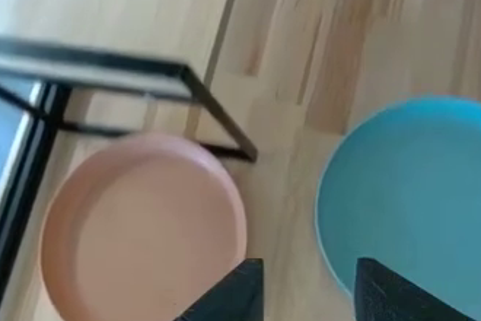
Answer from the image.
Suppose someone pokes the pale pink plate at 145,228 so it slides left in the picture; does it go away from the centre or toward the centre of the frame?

away from the centre

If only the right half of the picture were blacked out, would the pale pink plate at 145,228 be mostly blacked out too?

no

